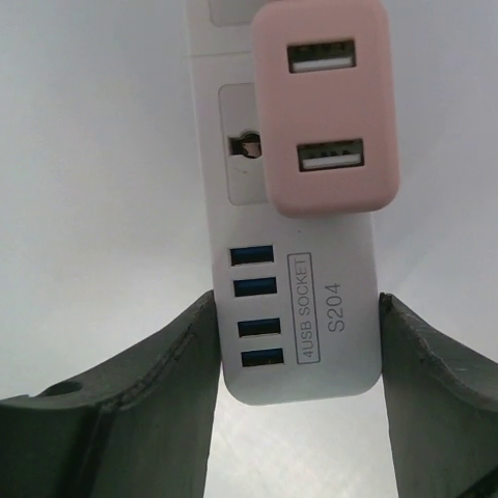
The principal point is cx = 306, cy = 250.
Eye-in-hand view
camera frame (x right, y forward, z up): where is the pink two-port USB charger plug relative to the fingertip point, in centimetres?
(0.6, -5.3, 5.0)
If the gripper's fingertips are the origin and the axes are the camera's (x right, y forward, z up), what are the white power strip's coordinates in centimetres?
(1.0, -2.2, -0.9)
